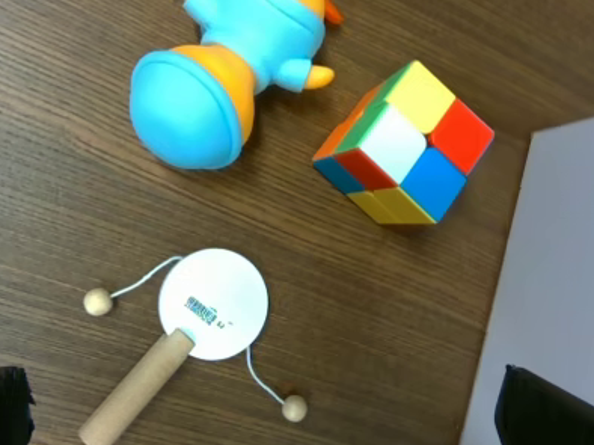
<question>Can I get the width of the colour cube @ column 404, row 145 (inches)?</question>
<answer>In reality, the colour cube @ column 404, row 145 is 2.4 inches wide.</answer>
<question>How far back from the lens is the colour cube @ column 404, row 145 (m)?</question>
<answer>The distance between the lens and the colour cube @ column 404, row 145 is 0.202 metres.</answer>
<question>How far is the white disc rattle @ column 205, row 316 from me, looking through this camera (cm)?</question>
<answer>Along the camera's viewing axis, the white disc rattle @ column 205, row 316 is 21.9 centimetres out.</answer>
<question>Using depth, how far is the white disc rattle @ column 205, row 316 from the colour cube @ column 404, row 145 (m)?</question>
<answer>Between the white disc rattle @ column 205, row 316 and the colour cube @ column 404, row 145, the distance is 0.113 metres.</answer>
